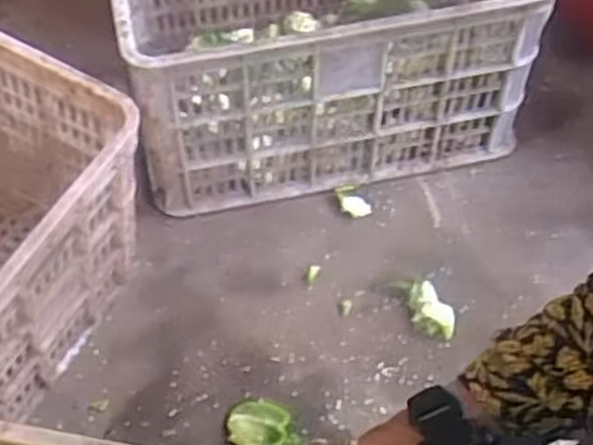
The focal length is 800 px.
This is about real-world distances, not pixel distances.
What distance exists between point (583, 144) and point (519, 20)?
360 mm

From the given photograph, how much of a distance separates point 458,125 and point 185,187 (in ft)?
1.349

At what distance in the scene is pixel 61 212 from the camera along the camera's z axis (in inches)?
30.93

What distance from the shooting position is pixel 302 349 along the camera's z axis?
3.401ft

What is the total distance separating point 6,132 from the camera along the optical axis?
1069 millimetres

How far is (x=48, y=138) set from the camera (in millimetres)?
1032

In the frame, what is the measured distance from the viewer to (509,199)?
122.5 centimetres

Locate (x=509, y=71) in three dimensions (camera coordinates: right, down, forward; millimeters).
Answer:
(294, -209, 1150)

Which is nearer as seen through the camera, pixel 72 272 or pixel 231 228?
pixel 72 272

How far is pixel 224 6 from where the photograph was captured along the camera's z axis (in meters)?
1.394

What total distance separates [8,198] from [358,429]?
0.611 metres

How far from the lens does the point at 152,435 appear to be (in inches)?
38.17

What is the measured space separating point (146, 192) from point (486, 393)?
2.531 ft

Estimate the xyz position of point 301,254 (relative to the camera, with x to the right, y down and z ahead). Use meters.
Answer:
(0.004, 0.047, 1.140)

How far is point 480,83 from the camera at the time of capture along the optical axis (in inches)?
45.35

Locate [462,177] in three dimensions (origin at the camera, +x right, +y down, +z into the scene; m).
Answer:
(0.252, -0.067, 1.254)

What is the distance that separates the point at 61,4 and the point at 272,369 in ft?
3.114

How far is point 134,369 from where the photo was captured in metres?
1.023

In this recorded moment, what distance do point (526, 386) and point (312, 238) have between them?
29.47 inches
